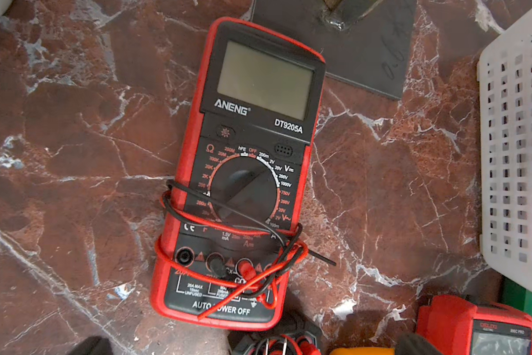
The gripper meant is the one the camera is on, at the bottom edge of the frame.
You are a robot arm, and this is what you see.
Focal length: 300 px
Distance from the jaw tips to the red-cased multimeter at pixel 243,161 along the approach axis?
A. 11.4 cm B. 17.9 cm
A
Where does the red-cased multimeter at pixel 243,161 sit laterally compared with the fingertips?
Left by 0.5 cm
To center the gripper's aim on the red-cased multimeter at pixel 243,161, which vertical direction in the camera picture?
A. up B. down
A
